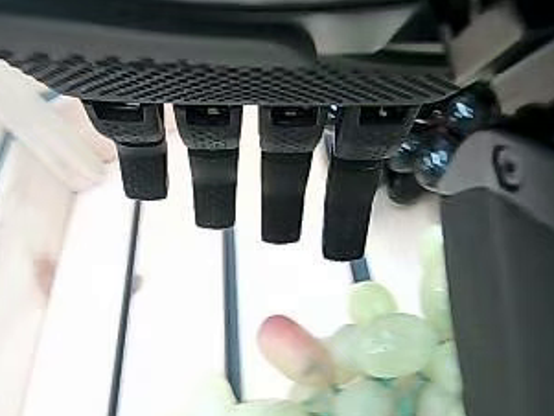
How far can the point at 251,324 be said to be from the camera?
0.868 feet

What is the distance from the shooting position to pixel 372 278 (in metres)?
0.25

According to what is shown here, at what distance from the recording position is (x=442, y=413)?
6.77 inches

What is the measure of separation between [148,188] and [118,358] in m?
0.17

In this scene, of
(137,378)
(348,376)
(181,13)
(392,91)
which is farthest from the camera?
(137,378)

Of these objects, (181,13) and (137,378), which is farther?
(137,378)

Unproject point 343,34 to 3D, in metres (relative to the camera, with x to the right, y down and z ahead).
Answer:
(0.007, -0.018, 0.063)

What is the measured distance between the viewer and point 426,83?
78 mm

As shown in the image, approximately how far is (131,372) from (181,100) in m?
0.22

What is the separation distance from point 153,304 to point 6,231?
0.11 meters

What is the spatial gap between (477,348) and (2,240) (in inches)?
12.07

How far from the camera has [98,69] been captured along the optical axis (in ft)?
0.24

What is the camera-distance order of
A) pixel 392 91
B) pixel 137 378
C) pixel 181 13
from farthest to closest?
pixel 137 378 → pixel 392 91 → pixel 181 13

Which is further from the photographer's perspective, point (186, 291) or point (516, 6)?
point (186, 291)

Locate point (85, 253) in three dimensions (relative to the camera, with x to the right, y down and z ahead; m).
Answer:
(-0.123, 0.029, 0.352)

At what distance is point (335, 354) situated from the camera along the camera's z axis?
0.20 meters

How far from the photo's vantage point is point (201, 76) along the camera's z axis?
0.251 ft

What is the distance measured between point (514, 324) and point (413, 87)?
3.4cm

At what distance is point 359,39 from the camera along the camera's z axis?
64 millimetres

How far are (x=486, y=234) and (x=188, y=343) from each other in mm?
221

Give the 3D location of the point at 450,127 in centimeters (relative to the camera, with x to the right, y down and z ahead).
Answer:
(7.1, -3.2, 24.3)

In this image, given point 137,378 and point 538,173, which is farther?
point 137,378

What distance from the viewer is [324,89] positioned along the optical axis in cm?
8.1
